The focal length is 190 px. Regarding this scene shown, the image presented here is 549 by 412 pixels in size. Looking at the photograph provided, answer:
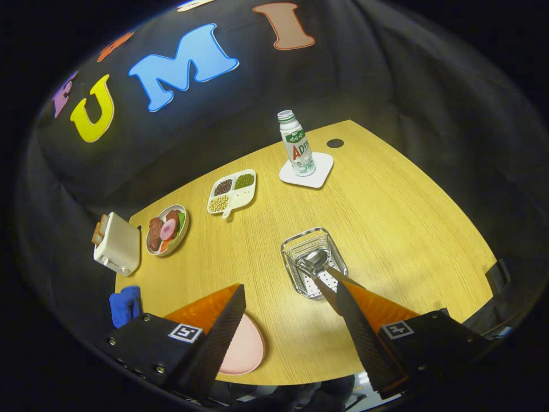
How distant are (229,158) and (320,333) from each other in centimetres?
69.7

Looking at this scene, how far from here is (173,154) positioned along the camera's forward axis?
24.61 inches

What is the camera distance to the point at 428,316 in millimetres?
54

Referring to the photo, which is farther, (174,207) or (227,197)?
(174,207)

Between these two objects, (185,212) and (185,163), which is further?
(185,163)

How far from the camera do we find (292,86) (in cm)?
51.2

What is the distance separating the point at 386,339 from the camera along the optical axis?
5.0 centimetres

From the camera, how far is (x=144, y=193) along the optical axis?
2.351 ft

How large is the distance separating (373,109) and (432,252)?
60.6 cm

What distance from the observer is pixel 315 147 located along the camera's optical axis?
0.575m

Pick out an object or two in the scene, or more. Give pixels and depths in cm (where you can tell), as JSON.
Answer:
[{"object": "counter", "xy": [407, 228], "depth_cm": 29.2}, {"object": "wire cutlery holder", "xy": [314, 261]}, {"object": "coaster", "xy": [318, 175], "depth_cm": 47.0}, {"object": "divided dish", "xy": [232, 192], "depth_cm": 53.6}, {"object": "pink plate", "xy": [245, 346], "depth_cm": 23.9}, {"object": "bottle", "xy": [297, 143], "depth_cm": 41.8}]

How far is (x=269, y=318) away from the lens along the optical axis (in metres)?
0.275

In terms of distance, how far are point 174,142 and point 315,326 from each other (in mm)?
748

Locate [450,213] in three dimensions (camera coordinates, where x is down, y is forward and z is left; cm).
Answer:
(1.2, 26.2, -36.6)

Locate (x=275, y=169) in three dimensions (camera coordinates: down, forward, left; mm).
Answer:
(-129, 561, -3)

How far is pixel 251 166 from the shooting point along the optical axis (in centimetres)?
61.9

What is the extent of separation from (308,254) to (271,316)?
0.485ft

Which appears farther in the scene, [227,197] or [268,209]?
[227,197]
